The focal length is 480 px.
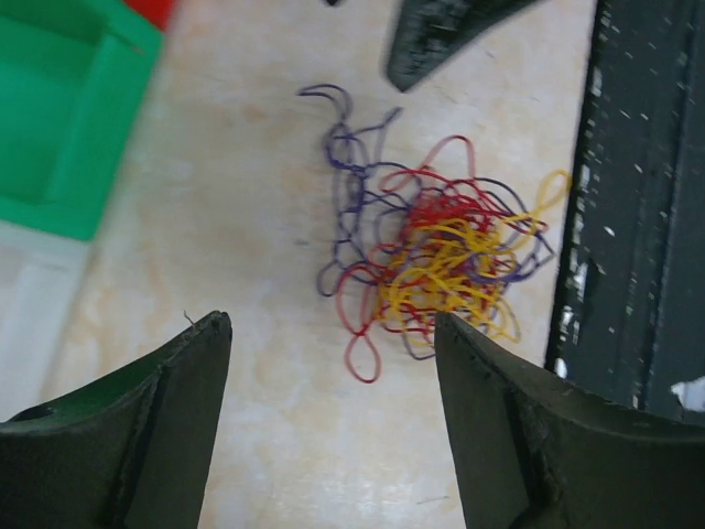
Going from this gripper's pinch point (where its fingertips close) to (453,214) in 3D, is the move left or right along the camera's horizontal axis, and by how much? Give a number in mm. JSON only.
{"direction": "right", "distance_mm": 63}

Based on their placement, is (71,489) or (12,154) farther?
(12,154)

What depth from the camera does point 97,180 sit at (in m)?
0.242

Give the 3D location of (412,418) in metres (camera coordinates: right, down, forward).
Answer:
(0.037, 0.096, 0.299)

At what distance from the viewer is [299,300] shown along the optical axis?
29.0 cm

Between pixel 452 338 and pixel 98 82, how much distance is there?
8.57 inches

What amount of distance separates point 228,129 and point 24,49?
12.6cm

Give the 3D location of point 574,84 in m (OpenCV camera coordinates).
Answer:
(0.145, -0.118, 0.317)

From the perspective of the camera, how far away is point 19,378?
233 mm

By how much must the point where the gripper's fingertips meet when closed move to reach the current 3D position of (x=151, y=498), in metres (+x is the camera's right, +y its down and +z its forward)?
(-0.030, 0.023, -0.065)

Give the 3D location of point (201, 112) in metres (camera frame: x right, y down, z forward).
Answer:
(-0.092, -0.092, 0.283)

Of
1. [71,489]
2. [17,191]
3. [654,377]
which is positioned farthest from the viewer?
[654,377]

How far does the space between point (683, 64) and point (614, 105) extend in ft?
0.185

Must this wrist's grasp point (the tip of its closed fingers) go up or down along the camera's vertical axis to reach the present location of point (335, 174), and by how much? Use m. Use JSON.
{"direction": "up", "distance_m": 0.075}

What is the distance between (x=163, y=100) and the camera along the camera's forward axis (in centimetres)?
28.0

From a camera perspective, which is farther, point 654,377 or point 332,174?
point 654,377

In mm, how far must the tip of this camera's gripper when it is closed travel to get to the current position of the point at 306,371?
150

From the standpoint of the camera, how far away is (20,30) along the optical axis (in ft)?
0.876

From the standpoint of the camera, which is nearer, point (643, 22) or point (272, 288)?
point (272, 288)

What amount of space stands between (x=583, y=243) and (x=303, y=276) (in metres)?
0.183

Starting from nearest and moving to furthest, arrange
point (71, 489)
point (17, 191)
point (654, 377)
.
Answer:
point (71, 489) → point (17, 191) → point (654, 377)

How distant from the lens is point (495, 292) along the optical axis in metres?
0.269

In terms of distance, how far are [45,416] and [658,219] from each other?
1.170 feet

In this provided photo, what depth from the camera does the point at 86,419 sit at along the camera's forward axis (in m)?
0.069

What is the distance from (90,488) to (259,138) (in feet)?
0.820

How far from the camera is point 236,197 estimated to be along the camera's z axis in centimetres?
28.5

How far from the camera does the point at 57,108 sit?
0.269 m
